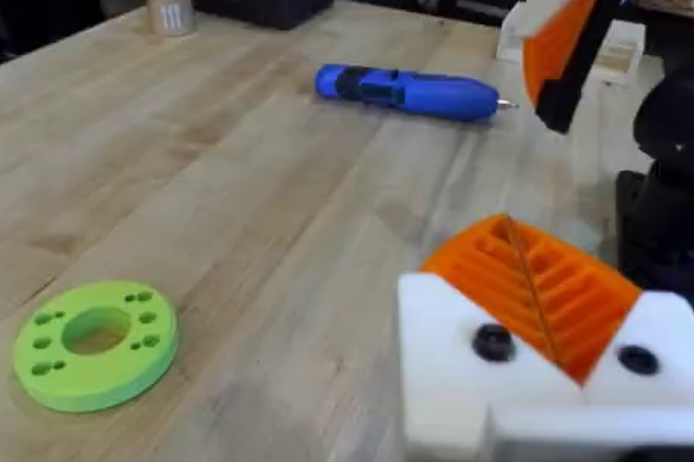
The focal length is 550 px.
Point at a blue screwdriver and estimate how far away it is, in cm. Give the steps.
Pixel: (453, 98)
Opposite edges: (317, 78), (514, 107)
Size in pixels = sqrt((514 - 317)**2 + (107 - 78)**2) = 199 px
Physical size ~ 23.2 cm
Distance from the camera = focal length * physical size / size in pixels = 550 * 23.2 / 199 = 64.1 cm
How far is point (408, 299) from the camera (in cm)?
12.3
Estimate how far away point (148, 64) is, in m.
0.680
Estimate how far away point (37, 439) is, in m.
0.292
